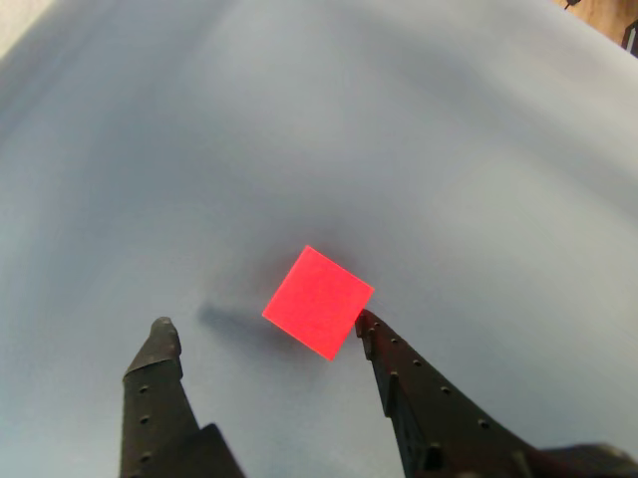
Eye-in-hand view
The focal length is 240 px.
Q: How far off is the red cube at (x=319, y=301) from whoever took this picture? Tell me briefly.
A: Somewhere near 11.4cm.
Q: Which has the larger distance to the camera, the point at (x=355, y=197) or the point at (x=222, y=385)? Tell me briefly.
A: Probably the point at (x=355, y=197).
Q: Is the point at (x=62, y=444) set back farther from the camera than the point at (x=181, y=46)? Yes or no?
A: No.
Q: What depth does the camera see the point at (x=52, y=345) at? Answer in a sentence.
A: I'd say 12.3cm.
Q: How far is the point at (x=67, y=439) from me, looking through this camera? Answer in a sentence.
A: The point at (x=67, y=439) sits about 11.8cm away.
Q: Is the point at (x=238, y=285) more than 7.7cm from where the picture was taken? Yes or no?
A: Yes.
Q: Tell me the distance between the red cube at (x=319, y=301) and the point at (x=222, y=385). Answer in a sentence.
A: The distance is about 7.2cm.
